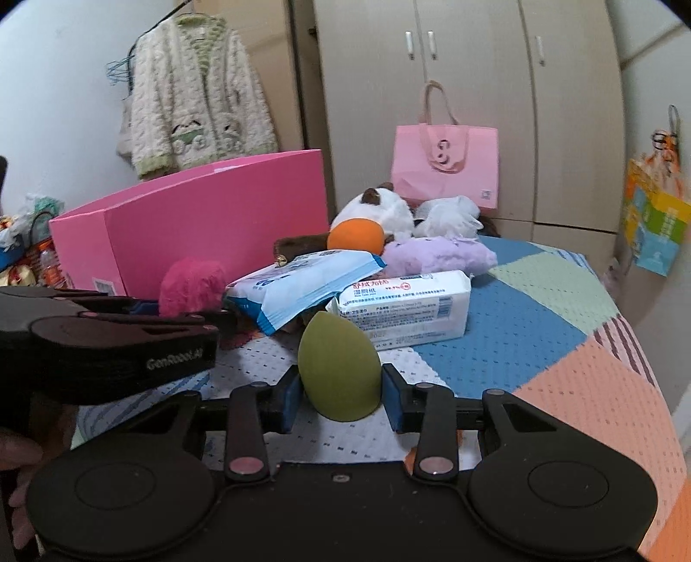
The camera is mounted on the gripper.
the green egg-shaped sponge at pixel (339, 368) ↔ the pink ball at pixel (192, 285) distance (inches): 4
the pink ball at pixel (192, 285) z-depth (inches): 7
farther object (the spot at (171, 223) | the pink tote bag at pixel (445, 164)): pink tote bag at pixel (445, 164)
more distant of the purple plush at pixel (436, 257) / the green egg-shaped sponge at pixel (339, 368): purple plush
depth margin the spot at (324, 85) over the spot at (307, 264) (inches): 29
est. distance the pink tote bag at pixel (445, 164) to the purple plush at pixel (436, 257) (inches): 30
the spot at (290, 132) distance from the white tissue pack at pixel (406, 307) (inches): 49
